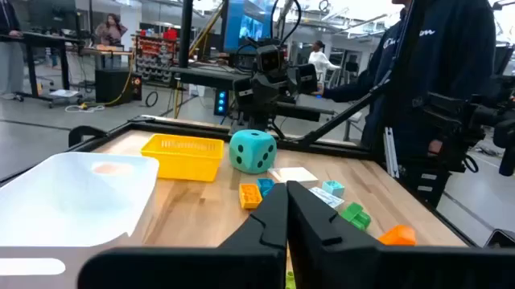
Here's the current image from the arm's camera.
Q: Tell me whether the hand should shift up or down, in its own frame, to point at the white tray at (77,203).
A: down
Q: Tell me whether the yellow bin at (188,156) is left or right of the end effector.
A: left
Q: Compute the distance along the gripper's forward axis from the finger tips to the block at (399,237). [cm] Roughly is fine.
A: 16 centimetres
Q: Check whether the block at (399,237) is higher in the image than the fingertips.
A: no
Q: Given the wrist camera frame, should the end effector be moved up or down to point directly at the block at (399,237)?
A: down
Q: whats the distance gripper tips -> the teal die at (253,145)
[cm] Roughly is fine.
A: 44 centimetres
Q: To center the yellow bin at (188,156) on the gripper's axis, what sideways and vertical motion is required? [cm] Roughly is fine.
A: left by 14 centimetres / down by 12 centimetres
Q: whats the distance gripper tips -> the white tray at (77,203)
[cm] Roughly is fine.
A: 39 centimetres
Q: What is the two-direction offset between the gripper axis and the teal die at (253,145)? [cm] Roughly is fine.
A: left by 3 centimetres / down by 13 centimetres
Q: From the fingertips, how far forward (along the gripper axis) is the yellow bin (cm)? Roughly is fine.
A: 35 centimetres
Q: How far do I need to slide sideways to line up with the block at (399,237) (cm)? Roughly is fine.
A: right by 16 centimetres
